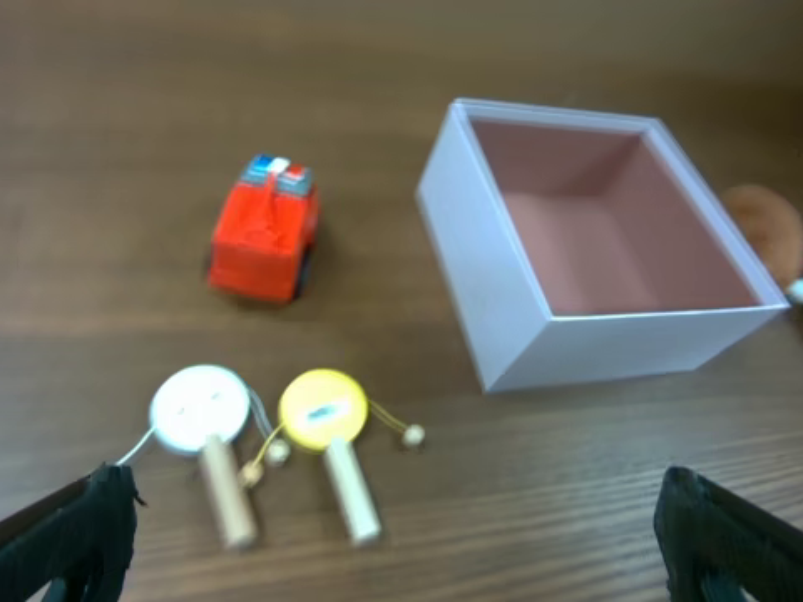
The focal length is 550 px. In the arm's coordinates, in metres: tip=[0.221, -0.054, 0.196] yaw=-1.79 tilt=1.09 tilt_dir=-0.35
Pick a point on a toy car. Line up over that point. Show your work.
Toy car: pixel (266, 226)
Where the gripper would land: below the image
Gap right in the image ~ -0.040 m
Gap up in the image ~ 0.184 m
Image right, in the arm's axes = (cos(yaw), sin(yaw)) = (cos(-1.79), sin(-1.79)) = (-0.217, -0.976)
Image up, in the arm's axes = (-sin(yaw), cos(yaw)) = (0.976, -0.217)
Move = gap right * image right + gap up * image up = -0.040 * (-0.217, -0.976) + 0.184 * (0.976, -0.217) = (0.188, -0.001) m
Goal = tip + move = (0.221, -0.054) + (0.188, -0.001) = (0.409, -0.055) m
Length of the move = sqrt(0.188**2 + (-0.001)**2) = 0.188 m
Lined up before moving (within 0.02 m)? 0.188 >= 0.02, so no
